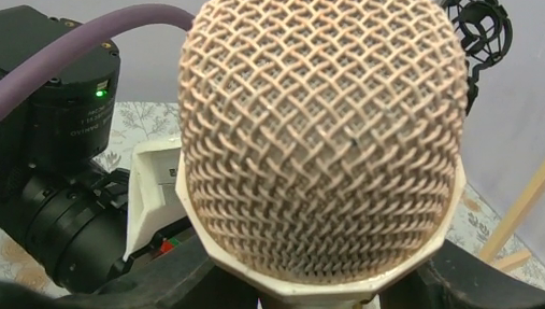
[request] How far is point (344, 179) from where the picture was taken? Answer in centimetres. Return JSON.
[reply] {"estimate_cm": 6.3}
[request] Of the two, point (95, 261) and point (228, 247), which is closest to the camera? Return JSON.
[reply] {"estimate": "point (228, 247)"}
[request] Tell me the distance from the viewpoint to point (335, 44). Answer in centimetres. Return JSON.
[reply] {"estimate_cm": 6.4}
[request] I'd like to know the distance between point (98, 80) and point (95, 261). Answer in centimetres. Return JSON.
[reply] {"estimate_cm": 8.3}
[request] distance camera point (97, 128)
Answer in centimetres. Return JSON.
[reply] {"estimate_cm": 22.8}
[request] Can you tell how far point (98, 80) is from the camera? Answer in centimetres. Return JSON.
[reply] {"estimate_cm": 21.1}
[request] From where this photo was taken, how far away is point (211, 134)? Answer in centimetres. Return JSON.
[reply] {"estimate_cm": 6.8}
